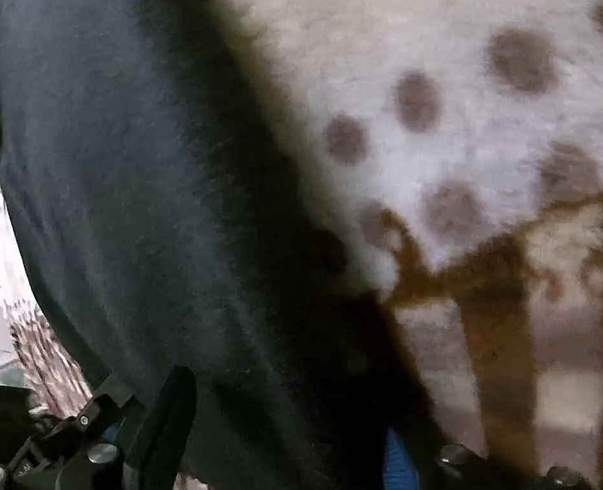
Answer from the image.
1. distance from camera to the surface at (409,159)? Use a full sentence.
The z-distance from the camera to the surface at (409,159) is 68 mm.
2. Camera-to-surface at (151,438) range? Tell me briefly.
The scene depth at the surface at (151,438) is 82 mm.
3. distance camera the surface at (124,473)
Use a full sentence.
Seen from the camera, the surface at (124,473) lies at a depth of 70 mm.
4. Is it the case that the surface at (146,460) lies farther from the camera than the surface at (571,182)? Yes or no?
yes
5. How long would a straight line from the surface at (124,473) to the surface at (571,182) be? Use a full sentence.
The direct distance between the surface at (124,473) and the surface at (571,182) works out to 102 mm.
6. Depth estimate for the surface at (164,454), please. Use a full sentence.
As far as I can tell, the surface at (164,454) is 83 mm from the camera.
